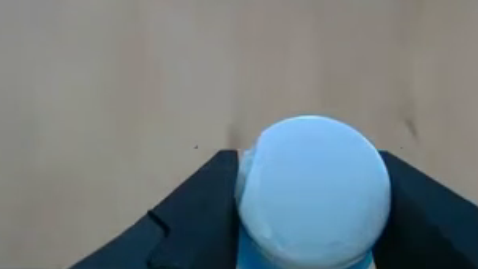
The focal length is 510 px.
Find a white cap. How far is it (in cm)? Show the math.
Pixel: (312, 192)
Edge pixels: (239, 197), (390, 197)
Span in the image = 390 - 239 = 151 px
True span ≈ 2.6 cm
Depth = focal length * true span / span in the image = 510 * 2.6 / 151 = 8.8 cm
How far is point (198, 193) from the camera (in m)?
0.082
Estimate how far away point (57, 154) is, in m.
0.244
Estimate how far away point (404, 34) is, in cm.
27.4
